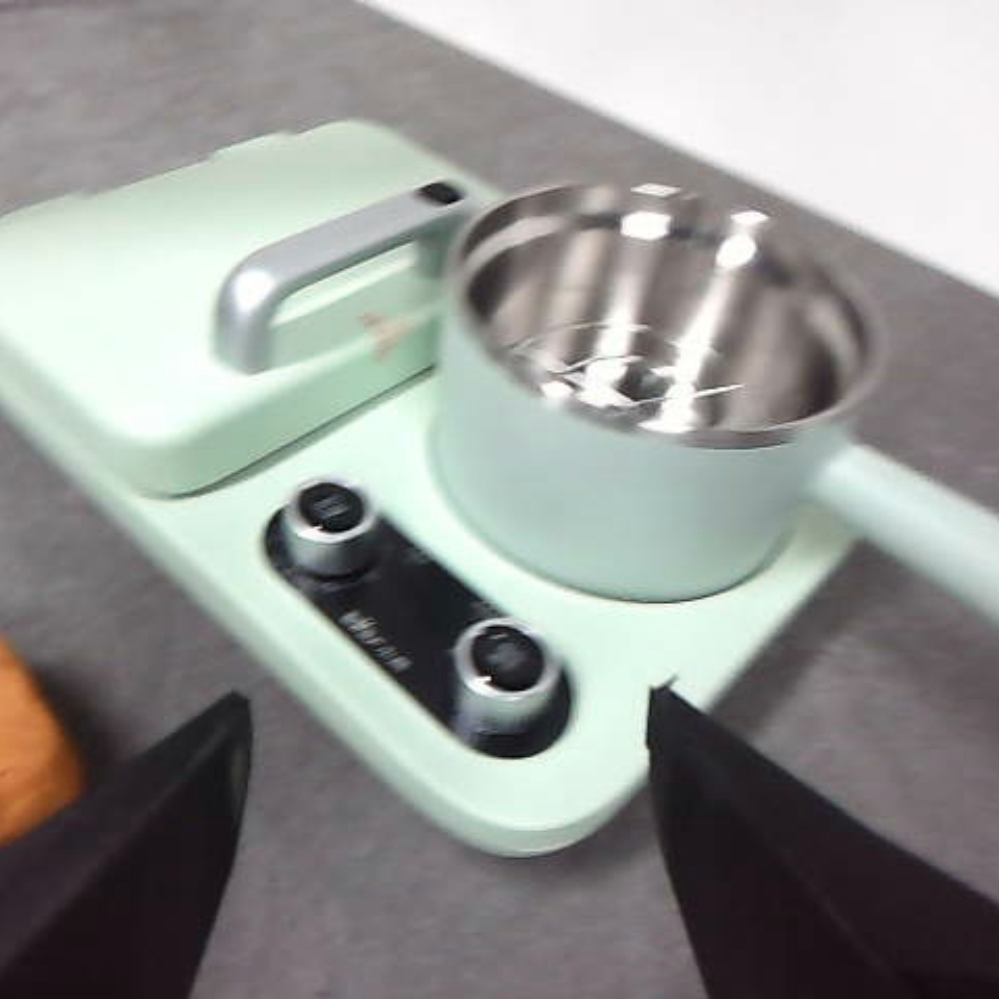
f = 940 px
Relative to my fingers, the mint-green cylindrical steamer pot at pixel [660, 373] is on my right.
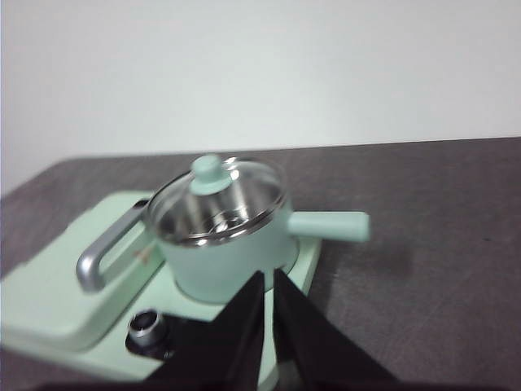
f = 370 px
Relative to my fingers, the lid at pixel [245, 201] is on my left.
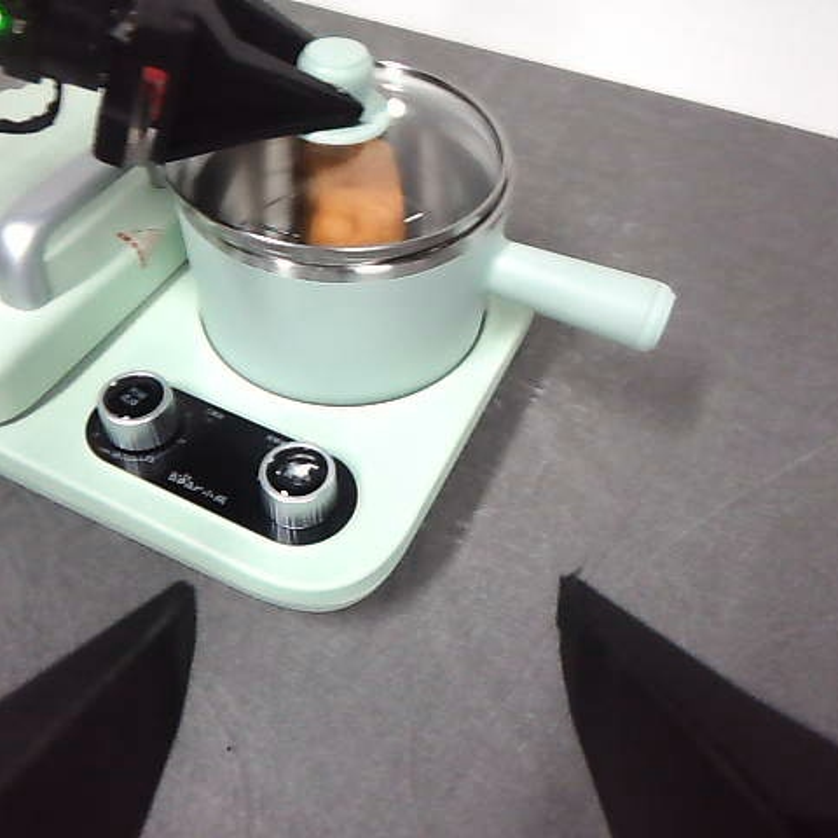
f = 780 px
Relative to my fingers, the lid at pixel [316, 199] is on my left.
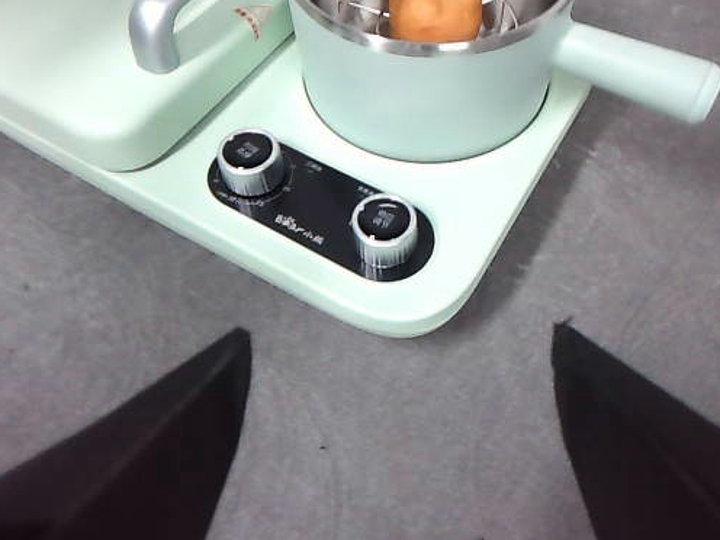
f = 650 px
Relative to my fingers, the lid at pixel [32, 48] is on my left.
